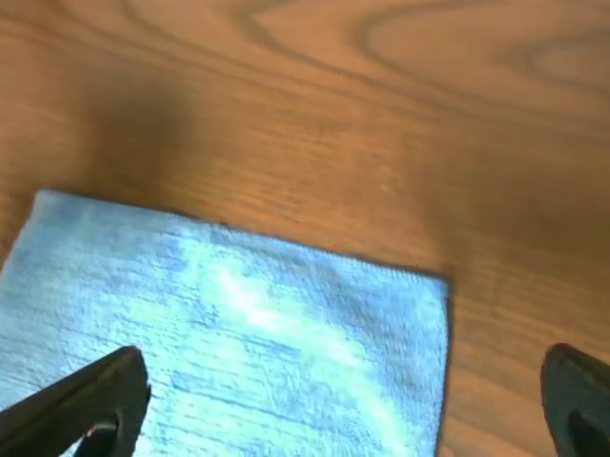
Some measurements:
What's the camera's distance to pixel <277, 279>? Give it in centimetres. 25.0
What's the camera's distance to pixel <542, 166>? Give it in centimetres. 22.7
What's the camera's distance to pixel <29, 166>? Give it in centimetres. 31.9
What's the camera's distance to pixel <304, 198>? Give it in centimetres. 25.9
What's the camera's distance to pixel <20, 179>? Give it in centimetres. 31.9
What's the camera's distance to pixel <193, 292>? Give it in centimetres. 26.2
